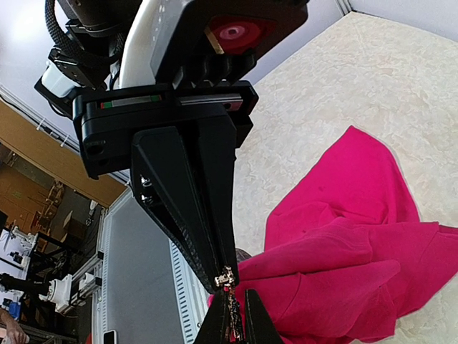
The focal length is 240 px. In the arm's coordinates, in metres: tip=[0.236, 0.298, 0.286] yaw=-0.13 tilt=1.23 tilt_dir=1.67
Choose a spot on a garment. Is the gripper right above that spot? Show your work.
Garment: pixel (351, 263)
Spot straight below the gripper: (273, 309)
Offset right in the picture ≈ 0.043 m
Offset up in the picture ≈ 0.029 m
Picture right, in the arm's axes = (cos(yaw), sin(yaw)) = (cos(-0.13), sin(-0.13)) = (0.992, -0.130)
Picture up, in the arm's axes = (-sin(yaw), cos(yaw)) = (0.130, 0.992)
Move = offset right × picture right + offset up × picture up = 0.043 × (0.992, -0.130) + 0.029 × (0.130, 0.992) = (0.046, 0.023) m
New position = tip + move = (0.236, 0.298) + (0.046, 0.023) = (0.282, 0.321) m
Distance to move = √(0.046² + 0.023²) = 0.051 m
Lined up (within 0.02 m)? 0.051 ≥ 0.02, so no
